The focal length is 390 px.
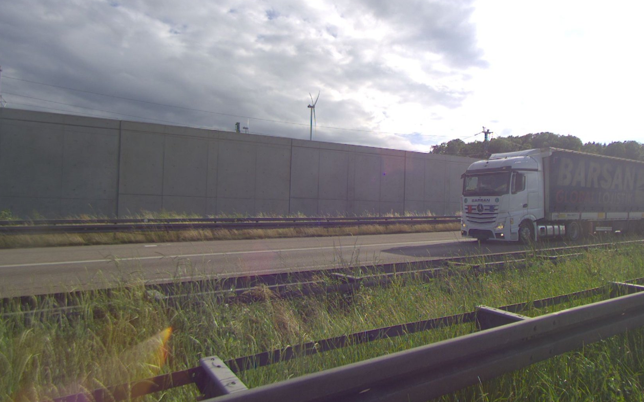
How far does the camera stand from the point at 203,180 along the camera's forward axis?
2374cm

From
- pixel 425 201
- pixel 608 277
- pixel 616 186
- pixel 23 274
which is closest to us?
pixel 608 277

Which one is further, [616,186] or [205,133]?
[205,133]

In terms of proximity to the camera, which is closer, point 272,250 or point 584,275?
point 584,275

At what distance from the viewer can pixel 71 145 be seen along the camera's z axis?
67.7 feet

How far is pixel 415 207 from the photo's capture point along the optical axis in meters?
31.8

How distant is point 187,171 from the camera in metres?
23.3

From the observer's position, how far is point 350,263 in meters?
9.73

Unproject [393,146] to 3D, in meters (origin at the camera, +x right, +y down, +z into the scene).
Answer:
(5.72, -4.16, 30.61)

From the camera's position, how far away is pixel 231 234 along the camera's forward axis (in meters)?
18.0

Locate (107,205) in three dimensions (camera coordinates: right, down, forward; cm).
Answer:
(-1133, 20, 2141)

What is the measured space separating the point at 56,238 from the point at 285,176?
13698 mm

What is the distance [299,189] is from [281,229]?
7.17 metres

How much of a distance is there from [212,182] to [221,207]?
158 centimetres

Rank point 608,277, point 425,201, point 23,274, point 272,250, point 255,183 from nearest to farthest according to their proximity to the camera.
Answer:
point 608,277 → point 23,274 → point 272,250 → point 255,183 → point 425,201

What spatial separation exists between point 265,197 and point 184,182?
501 centimetres

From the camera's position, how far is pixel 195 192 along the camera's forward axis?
77.1 feet

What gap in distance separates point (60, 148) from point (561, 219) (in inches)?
975

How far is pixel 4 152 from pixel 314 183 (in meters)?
16.5

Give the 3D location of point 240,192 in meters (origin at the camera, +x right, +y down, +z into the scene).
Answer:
(-5.08, -0.51, 24.74)

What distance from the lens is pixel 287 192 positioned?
1038 inches

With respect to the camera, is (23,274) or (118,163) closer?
(23,274)

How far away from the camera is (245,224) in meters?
18.8
